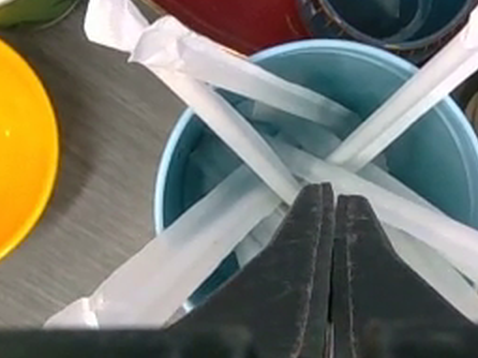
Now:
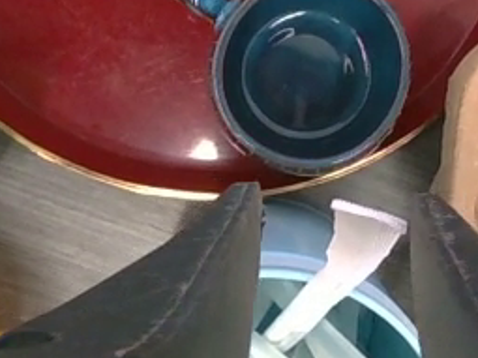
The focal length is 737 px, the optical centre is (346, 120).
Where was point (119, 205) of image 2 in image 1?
hidden
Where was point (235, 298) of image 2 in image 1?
on the gripper
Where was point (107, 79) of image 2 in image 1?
out of view
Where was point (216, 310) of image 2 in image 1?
on the gripper
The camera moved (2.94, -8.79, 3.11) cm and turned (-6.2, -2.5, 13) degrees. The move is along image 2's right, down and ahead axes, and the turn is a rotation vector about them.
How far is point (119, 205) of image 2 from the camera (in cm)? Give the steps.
Same point in image 1: hidden, so can't triangulate
Depth ≈ 33.8 cm
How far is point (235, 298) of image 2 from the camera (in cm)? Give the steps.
Same point in image 1: it moves with the camera, so can't triangulate
Depth ≈ 11.8 cm
